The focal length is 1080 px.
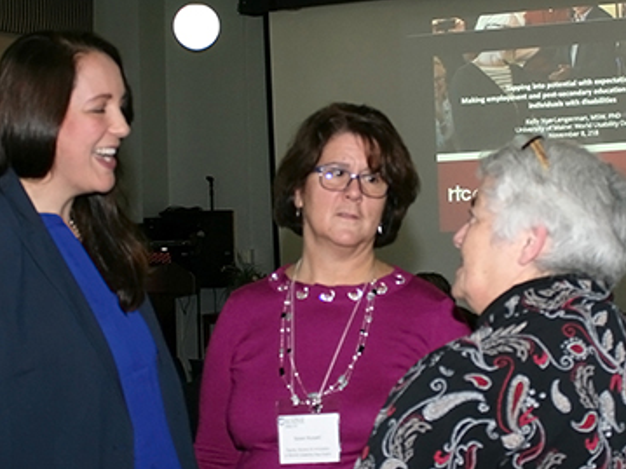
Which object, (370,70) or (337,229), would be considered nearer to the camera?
(337,229)

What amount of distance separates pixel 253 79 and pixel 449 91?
1875 millimetres

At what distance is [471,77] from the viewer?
28.6 ft

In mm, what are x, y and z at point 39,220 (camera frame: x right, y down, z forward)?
(-424, -21, 1700)

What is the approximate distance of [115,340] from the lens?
1801mm

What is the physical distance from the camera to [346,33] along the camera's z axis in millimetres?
9100

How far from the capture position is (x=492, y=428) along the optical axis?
1221 millimetres

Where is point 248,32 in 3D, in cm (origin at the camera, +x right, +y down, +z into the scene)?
(-57, -179, 971)

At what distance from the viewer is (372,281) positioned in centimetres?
220

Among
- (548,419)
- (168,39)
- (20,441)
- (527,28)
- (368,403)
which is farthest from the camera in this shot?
(168,39)

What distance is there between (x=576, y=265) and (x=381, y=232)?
0.91 m

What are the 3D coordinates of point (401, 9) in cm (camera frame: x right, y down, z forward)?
(73, -184, 894)

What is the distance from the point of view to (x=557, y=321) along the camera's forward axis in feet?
4.27

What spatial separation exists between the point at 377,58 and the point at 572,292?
782 cm

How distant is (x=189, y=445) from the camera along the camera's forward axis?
194 cm

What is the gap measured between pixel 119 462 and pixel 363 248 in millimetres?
744

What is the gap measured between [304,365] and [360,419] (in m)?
0.16

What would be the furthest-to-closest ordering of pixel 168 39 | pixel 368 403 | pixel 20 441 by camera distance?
pixel 168 39
pixel 368 403
pixel 20 441

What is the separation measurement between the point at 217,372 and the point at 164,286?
606 cm

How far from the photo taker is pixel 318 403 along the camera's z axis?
2041mm

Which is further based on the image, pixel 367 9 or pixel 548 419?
pixel 367 9

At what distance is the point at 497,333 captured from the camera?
1308 millimetres

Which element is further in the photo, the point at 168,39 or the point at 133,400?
the point at 168,39
